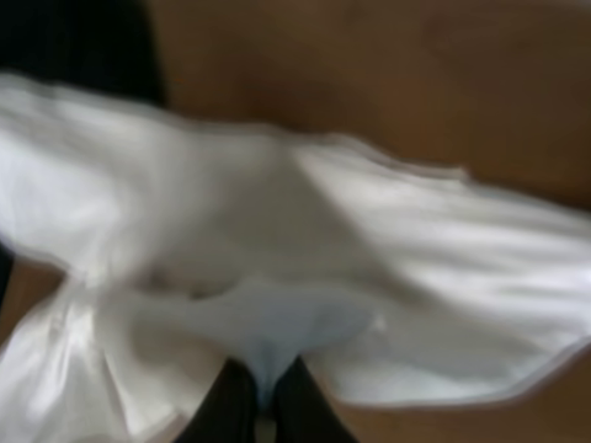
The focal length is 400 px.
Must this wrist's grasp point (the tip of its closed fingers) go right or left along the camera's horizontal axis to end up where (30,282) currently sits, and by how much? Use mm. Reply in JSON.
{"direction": "left", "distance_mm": 208}

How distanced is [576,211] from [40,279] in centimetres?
52.9

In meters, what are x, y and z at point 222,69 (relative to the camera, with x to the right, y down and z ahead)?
(-0.073, -0.151, 0.392)

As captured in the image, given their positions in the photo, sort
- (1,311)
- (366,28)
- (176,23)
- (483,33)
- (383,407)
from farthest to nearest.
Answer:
(483,33) > (366,28) > (176,23) > (383,407) > (1,311)

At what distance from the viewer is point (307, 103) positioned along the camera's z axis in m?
0.404

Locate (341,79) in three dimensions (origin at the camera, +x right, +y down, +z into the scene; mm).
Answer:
(47, -148, 419)

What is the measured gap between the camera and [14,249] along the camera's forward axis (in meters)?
0.306

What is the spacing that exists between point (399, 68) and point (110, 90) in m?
0.296

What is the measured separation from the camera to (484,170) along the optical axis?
1.417 feet

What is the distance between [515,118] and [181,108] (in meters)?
0.360

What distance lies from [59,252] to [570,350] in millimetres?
477

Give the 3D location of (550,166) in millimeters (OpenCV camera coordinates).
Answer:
(276, -59, 452)

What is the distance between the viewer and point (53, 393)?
288mm

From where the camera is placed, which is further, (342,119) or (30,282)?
(342,119)

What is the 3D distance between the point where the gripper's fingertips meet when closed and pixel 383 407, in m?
0.302

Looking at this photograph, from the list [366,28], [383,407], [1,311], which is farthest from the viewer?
[366,28]

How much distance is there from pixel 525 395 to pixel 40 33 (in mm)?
549

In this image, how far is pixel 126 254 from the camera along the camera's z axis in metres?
0.306

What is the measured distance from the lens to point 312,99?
1.334 feet

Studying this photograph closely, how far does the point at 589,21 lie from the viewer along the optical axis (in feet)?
1.693

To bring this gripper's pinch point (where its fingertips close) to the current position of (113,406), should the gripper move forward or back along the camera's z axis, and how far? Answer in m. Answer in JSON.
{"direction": "forward", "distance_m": 0.195}

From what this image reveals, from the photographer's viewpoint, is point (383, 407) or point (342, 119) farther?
point (342, 119)

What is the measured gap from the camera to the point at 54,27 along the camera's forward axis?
340mm

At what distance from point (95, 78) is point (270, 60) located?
0.554 feet

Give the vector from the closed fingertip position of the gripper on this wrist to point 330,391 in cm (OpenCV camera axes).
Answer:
(3.8, 11.3, 25.1)

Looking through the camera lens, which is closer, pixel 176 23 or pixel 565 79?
pixel 176 23

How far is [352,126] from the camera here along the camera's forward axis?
16.12 inches
